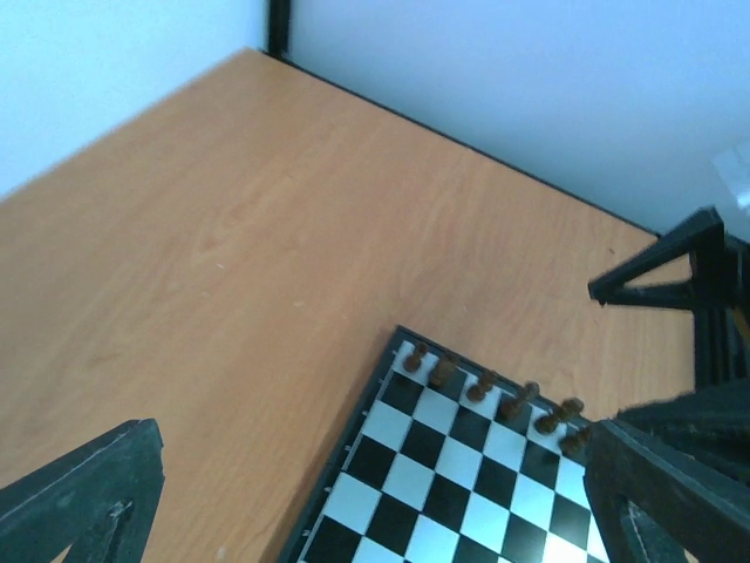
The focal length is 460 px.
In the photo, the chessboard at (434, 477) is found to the right of the gripper.
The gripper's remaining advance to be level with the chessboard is eighteen centimetres.
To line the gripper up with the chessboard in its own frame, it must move twenty-one centimetres down.
